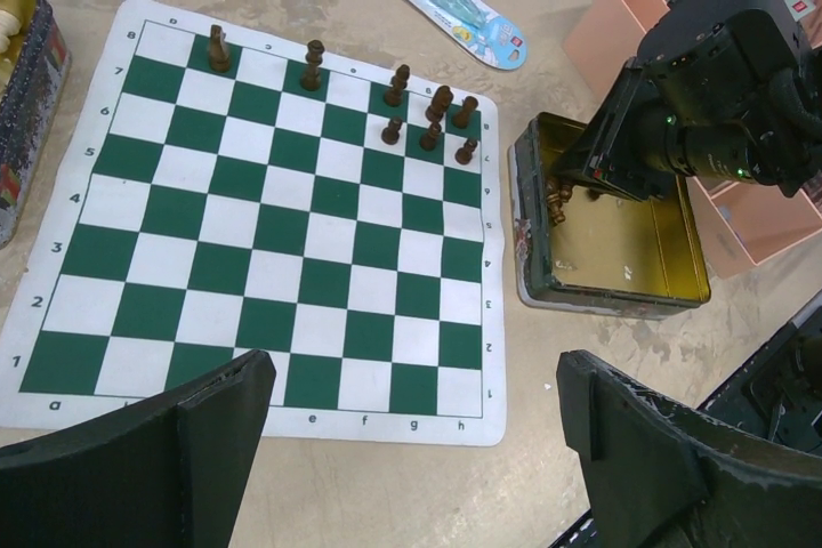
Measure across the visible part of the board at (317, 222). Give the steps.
True size ≈ 33.7 cm
Opposite edges: (46, 212), (503, 230)
Size in pixels = √((503 - 46)² + (230 - 212)²) = 457 px
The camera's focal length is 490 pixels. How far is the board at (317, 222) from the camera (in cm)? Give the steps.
Distance from the camera = focal length × true size / size in pixels = 490 × 33.7 / 457 = 36.1 cm
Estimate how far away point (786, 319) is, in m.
0.55
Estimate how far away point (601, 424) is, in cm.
11.5
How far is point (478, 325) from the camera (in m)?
0.41
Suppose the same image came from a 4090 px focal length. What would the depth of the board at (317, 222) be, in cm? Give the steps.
Distance from the camera = focal length × true size / size in pixels = 4090 × 33.7 / 457 = 301.6 cm
